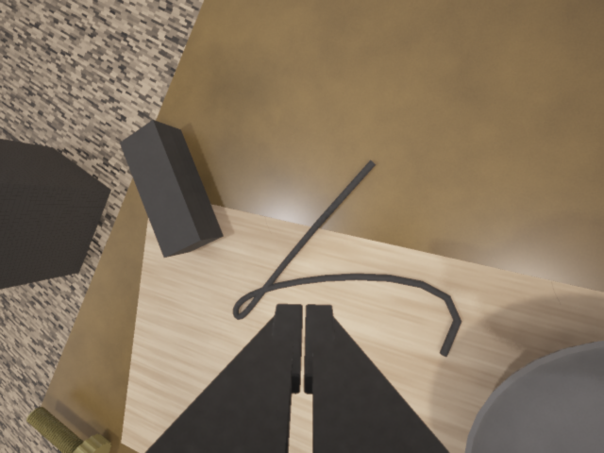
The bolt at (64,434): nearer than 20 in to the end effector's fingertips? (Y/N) Y.
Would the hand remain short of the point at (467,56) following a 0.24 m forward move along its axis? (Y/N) N.
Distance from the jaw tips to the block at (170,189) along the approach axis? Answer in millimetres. About 131 mm.
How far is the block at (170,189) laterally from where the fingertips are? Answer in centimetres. 10 cm to the left.
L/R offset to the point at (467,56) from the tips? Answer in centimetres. 10 cm to the right.
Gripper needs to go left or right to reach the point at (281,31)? Left.
